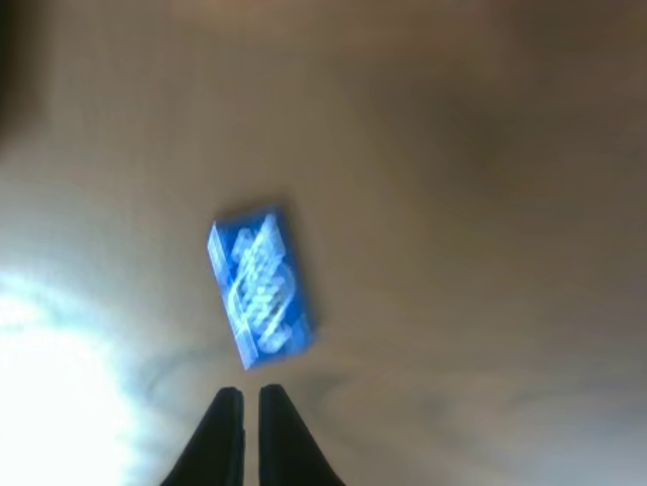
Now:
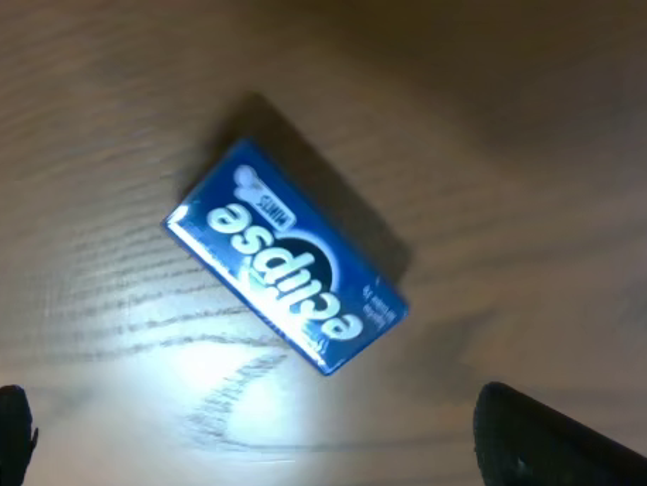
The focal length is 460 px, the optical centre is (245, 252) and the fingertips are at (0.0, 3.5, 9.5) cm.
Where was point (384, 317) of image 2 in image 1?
[296, 347]
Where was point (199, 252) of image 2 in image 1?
[214, 265]
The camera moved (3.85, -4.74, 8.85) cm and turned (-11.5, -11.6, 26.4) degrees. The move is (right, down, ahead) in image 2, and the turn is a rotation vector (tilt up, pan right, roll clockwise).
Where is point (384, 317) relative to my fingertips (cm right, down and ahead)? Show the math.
In image 1: (296, 347)
Lens distortion: small
With the camera's turn undone = (296, 347) rotated by (11.5, 11.6, -26.4) degrees = (407, 203)
Parallax in y = 203 - 317 = -114 px
Pixels from centre = 203 - 252 = -49 px
Depth = (focal length * move down - pixels from centre * move ahead) / parallax = (460 * (-4.74) - (-49) * 8.85) / (-114) = (-2180.4 - (-433.65)) / (-114) = -1746.75 / (-114) = 15.3 cm
Right of the camera = (x - centre x) * depth / focal length = (384 - 245) * 15.3 / 460 = 4.6 cm
Down from the camera = (y - centre y) * depth / focal length = (317 - 252) * 15.3 / 460 = 2.2 cm
Offset = (right, down, depth) - fingertips = (4.6, 2.2, 15.3) - (0.0, 3.5, 9.5) = (4.6, -1.3, 5.8) cm
Is that point where the fingertips would close? no
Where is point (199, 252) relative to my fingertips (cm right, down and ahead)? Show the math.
In image 1: (214, 265)
Lens distortion: small
With the camera's turn undone = (214, 265) rotated by (11.5, 11.6, -26.4) degrees = (293, 166)
Parallax in x = 293 - 199 = 94 px
Pixels from centre = 293 - 245 = 48 px
Depth = (focal length * move right - pixels from centre * move ahead) / parallax = (460 * 3.85 - 48 * 8.85) / 94 = (1771 - 424.8) / 94 = 1346.2 / 94 = 14.3 cm
Right of the camera = (x - centre x) * depth / focal length = (199 - 245) * 14.3 / 460 = -1.4 cm
Down from the camera = (y - centre y) * depth / focal length = (252 - 252) * 14.3 / 460 = 0.0 cm
Offset = (right, down, depth) - fingertips = (-1.4, 0.0, 14.3) - (0.0, 3.5, 9.5) = (-1.4, -3.5, 4.8) cm
Is that point where the fingertips would close? no
